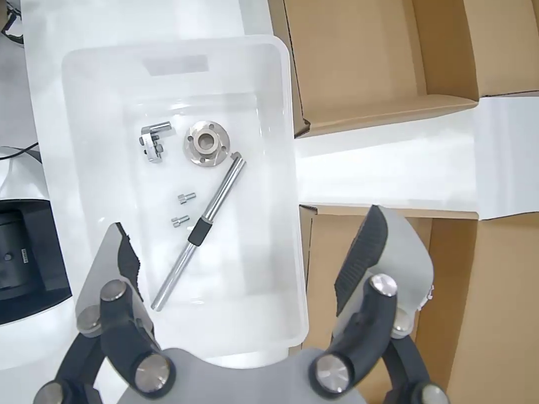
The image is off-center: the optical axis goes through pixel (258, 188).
Query: Give three numbers, x, y, z, in cm: the position of the round metal flange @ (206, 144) relative to the camera, with axes x forward, y left, z up.
Result: (30.4, 6.0, 6.3)
